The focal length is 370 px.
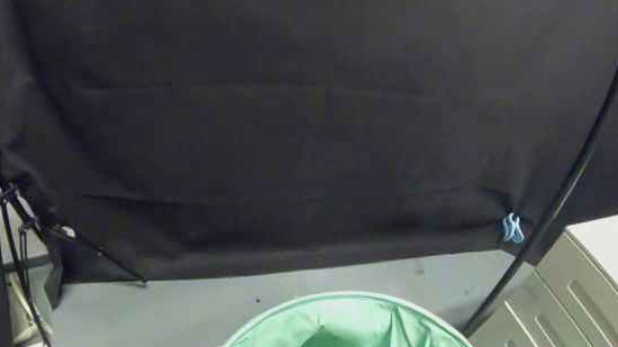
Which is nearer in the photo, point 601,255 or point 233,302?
point 601,255

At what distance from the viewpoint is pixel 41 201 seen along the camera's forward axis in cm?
66.5

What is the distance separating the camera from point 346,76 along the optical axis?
0.700 m

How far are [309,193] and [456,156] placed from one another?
0.385 m

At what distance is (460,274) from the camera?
1170 mm

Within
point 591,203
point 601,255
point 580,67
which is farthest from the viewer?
point 591,203

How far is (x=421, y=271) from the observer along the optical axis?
3.791 ft

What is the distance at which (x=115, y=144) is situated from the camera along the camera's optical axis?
702 millimetres

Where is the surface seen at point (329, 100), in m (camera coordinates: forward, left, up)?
(0.730, -0.042, 0.173)

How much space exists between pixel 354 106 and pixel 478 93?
0.288 metres

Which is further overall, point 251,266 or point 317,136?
point 251,266

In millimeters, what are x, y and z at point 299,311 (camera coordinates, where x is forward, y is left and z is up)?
(522, 16, -243)

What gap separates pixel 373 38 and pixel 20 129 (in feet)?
2.378

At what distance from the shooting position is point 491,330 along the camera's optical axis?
0.783 meters

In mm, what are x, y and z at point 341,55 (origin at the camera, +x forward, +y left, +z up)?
(672, -60, 266)

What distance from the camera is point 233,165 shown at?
2.611ft

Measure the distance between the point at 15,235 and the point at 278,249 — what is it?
2.320ft

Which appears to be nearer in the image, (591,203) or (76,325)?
(76,325)

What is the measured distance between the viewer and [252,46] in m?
0.640

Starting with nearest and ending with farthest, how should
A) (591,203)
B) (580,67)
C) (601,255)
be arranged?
(601,255)
(580,67)
(591,203)

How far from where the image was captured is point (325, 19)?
0.622m

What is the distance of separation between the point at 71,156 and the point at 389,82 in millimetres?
698

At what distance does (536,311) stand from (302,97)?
74.6 centimetres
